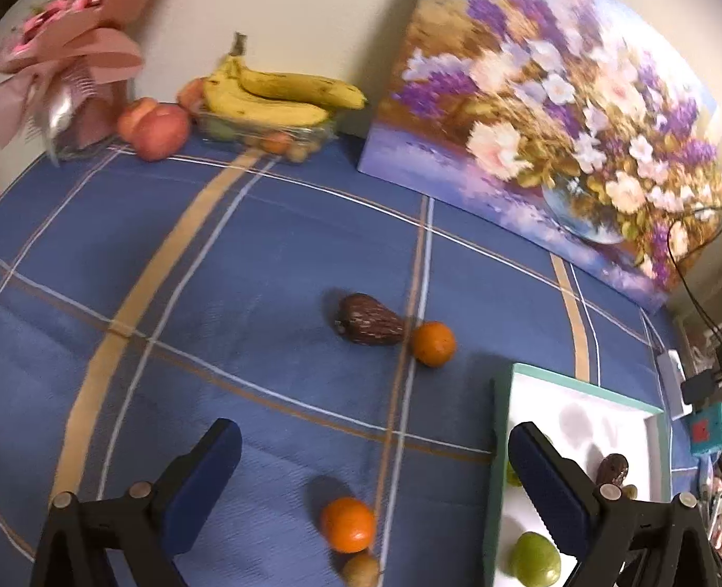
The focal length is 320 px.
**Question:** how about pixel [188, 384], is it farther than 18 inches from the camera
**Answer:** no

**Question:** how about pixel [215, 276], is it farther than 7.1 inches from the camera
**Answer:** yes

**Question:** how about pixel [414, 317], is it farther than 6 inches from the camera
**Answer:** yes

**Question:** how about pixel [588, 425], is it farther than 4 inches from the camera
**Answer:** yes

